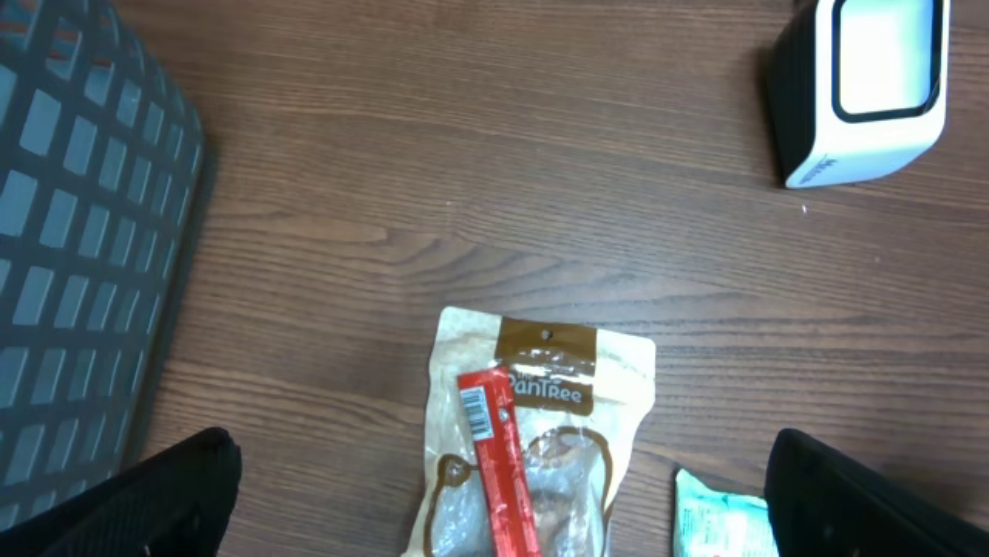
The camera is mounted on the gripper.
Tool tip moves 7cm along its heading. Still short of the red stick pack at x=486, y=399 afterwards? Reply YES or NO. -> YES.
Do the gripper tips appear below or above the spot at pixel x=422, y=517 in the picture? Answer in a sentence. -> In the picture, the gripper tips are above the spot at pixel x=422, y=517.
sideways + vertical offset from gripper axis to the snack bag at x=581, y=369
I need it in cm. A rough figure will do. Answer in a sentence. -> The alignment correction needed for the snack bag at x=581, y=369 in gripper coordinates is 6cm to the right and 13cm down.
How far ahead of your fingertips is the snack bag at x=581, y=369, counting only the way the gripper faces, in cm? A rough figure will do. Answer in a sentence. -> Depth-wise, along the approach, the snack bag at x=581, y=369 lies in front of the fingers by 21cm.
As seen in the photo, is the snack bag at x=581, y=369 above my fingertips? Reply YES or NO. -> YES.
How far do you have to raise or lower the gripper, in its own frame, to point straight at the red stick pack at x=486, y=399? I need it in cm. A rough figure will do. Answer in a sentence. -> The up/down move of the end effector in its own frame that lines it up with the red stick pack at x=486, y=399 is 14cm down.
